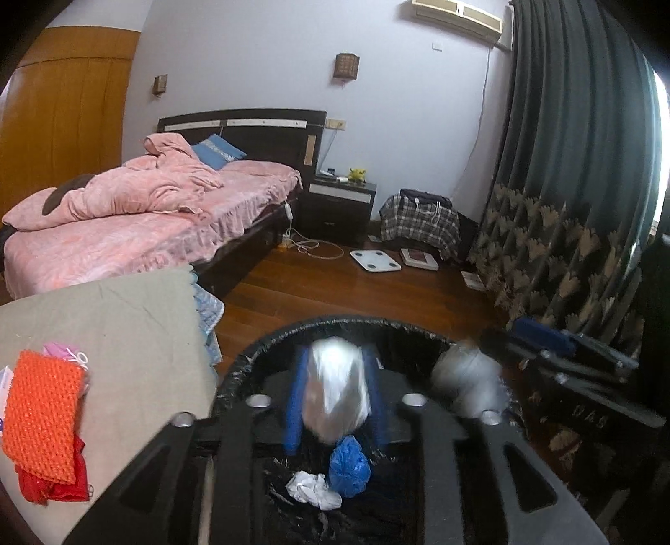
Compute the norm of the vector from the spot at 135,348 to the spot at 216,248. Use meters. Leave out the unit.
0.84
what is distance of the spot at 509,241 to the camera
Use meters. Leave out the unit.
1.36
Depth difference? the spot at 487,303 vs. the spot at 135,348. Use meters. Leave out the unit.
1.30
